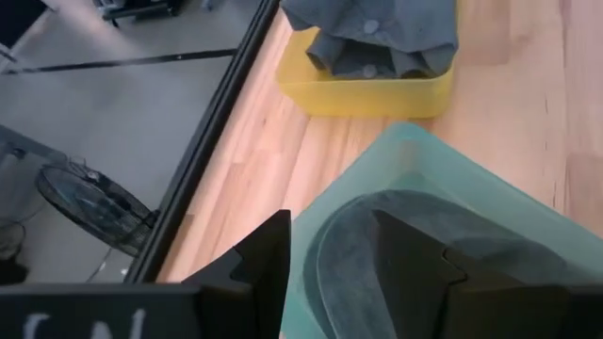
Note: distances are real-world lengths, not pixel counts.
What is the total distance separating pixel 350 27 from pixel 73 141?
2957 millimetres

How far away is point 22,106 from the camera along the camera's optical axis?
3234 mm

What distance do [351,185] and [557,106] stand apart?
0.679 feet

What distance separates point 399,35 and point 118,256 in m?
1.816

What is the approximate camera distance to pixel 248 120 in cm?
43.3

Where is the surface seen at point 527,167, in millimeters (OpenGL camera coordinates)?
(200, 5, -271)

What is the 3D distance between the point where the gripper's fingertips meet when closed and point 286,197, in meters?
0.243

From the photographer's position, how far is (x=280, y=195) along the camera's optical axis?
356 millimetres

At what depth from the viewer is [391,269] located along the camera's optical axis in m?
0.085

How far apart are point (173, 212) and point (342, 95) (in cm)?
25.3

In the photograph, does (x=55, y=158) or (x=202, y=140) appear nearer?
(x=202, y=140)

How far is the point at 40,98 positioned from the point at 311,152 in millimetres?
3987

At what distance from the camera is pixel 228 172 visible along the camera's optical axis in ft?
1.320

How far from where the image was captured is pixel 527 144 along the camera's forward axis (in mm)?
279

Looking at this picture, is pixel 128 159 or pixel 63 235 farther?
pixel 128 159

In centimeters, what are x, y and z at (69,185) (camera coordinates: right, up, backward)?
(-89.9, -4.6, -115.6)

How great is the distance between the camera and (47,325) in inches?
1.42

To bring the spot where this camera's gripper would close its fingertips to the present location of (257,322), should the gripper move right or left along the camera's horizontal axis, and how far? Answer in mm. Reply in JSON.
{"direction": "left", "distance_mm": 20}

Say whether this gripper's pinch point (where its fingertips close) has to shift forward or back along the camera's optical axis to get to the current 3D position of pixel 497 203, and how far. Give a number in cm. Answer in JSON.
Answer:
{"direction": "forward", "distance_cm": 15.2}

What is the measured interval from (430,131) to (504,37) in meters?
0.147

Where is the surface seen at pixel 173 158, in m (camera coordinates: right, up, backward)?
(-0.847, 0.093, -1.977)

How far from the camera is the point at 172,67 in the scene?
8.274ft

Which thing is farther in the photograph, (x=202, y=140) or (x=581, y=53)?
(x=202, y=140)

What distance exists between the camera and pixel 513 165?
276mm

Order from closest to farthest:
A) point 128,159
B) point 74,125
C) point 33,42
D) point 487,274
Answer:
point 487,274
point 128,159
point 74,125
point 33,42

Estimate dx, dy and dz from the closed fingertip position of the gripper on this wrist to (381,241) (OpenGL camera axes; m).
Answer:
(0.013, -0.001, 0.018)

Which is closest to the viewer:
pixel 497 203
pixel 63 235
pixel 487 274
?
pixel 487 274
